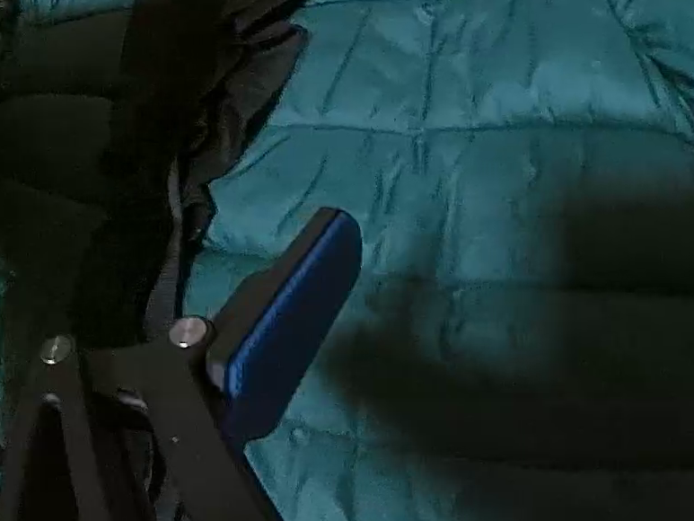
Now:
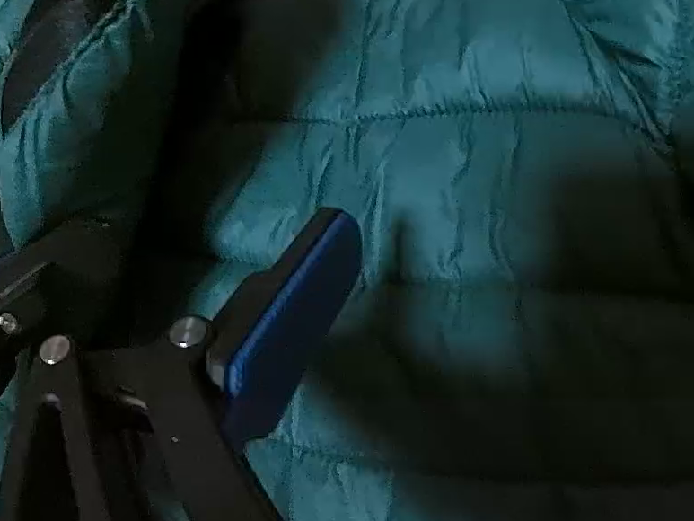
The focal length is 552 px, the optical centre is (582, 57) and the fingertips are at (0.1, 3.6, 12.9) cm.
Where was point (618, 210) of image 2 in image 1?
[676, 220]
